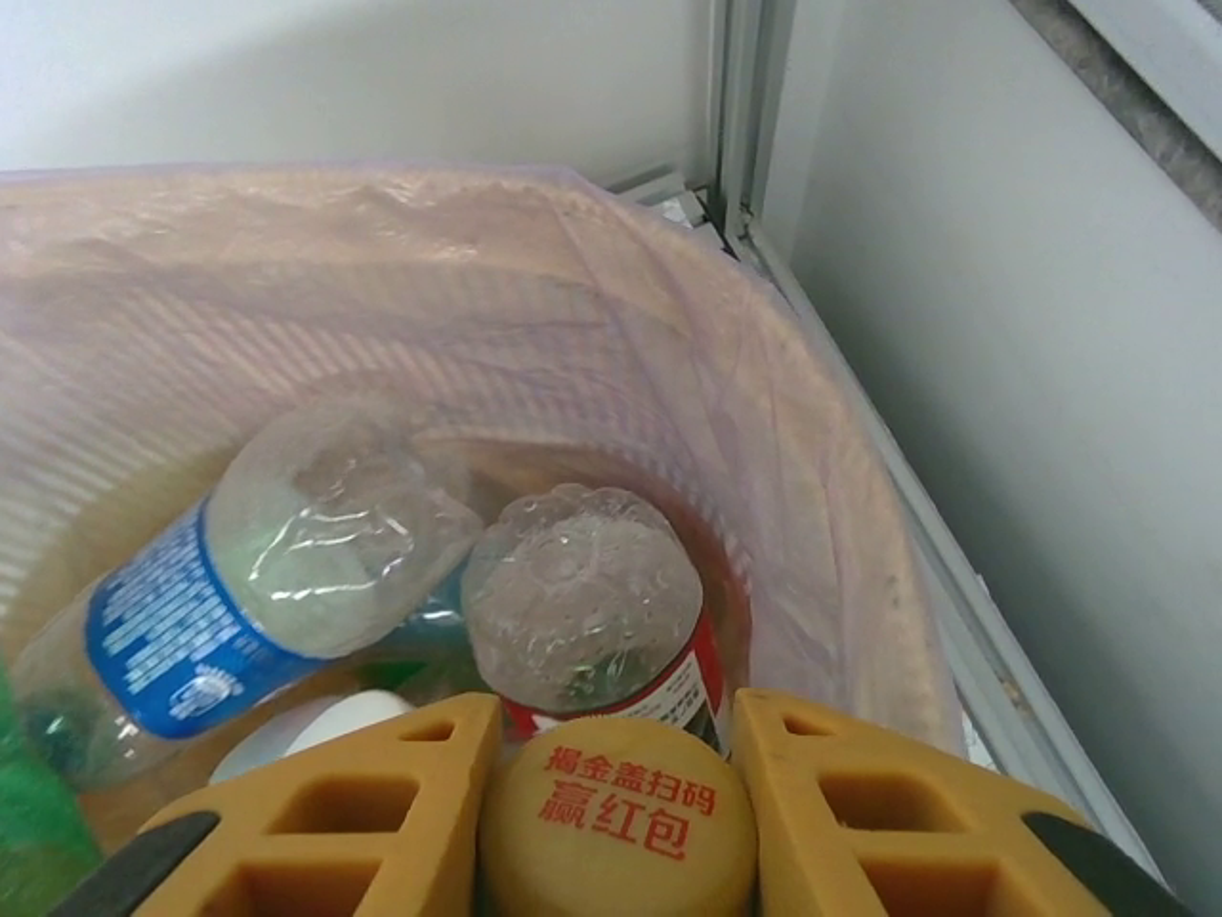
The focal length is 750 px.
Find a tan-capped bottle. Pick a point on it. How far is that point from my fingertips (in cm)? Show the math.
Where the fingertips would meet: pixel (617, 731), depth ≈ 9.4 cm
Tan-capped bottle: pixel (615, 828), depth ≈ 7.0 cm
Ahead = object depth - fingertip depth = 7.0 - 9.4 = -2.4 cm
Right of the fingertips ≈ 0.0 cm
Down from the fingertips ≈ 0.1 cm
Distance = √(ahead² + right² + down²) = √((-2.4)² + 0.0² + 0.1²) = 2.4 cm
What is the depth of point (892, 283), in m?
0.52
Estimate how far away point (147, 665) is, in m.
0.17
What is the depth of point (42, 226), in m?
0.15
